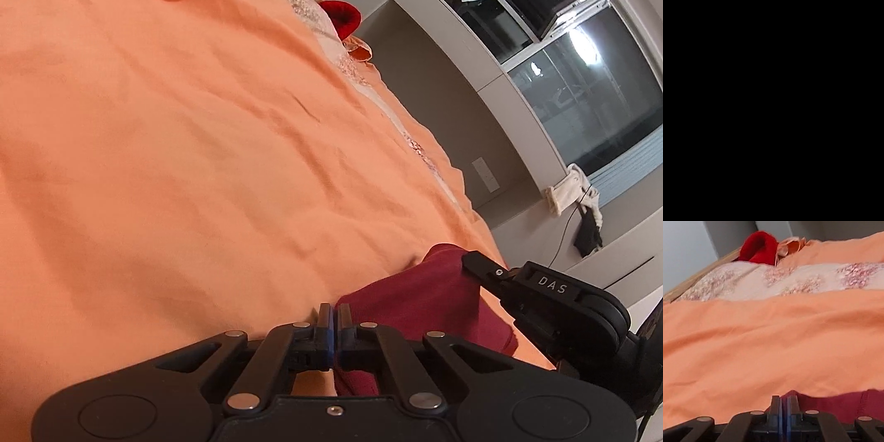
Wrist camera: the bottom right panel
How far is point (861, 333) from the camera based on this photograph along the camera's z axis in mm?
263

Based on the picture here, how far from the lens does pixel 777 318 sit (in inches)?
13.35

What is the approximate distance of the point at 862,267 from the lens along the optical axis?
1.661 feet

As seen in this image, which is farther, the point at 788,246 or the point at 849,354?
the point at 788,246

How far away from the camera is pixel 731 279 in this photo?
2.437ft

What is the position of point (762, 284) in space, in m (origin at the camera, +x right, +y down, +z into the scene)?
(-0.032, -0.128, 0.657)

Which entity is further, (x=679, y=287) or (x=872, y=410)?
(x=679, y=287)

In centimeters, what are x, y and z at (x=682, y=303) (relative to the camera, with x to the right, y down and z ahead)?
(-21.3, -6.7, 53.8)

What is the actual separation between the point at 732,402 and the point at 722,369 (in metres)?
0.057

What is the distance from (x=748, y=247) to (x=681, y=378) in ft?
2.843

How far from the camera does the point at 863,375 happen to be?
0.699 ft

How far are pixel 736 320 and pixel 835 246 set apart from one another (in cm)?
66.4

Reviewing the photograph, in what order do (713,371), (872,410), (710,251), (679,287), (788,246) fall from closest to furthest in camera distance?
(872,410), (713,371), (679,287), (788,246), (710,251)

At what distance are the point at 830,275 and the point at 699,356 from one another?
1.134ft

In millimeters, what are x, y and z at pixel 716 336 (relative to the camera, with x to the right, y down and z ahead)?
(-87, 7, 360)

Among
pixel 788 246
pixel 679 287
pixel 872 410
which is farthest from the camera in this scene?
pixel 788 246

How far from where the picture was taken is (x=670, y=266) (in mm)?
1547

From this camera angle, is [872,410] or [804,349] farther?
[804,349]

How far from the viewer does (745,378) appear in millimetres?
269

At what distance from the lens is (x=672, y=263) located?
1554 mm

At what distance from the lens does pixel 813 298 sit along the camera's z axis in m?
0.343

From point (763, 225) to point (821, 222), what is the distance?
1.796 feet

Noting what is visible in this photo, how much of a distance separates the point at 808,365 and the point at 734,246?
188.0 cm
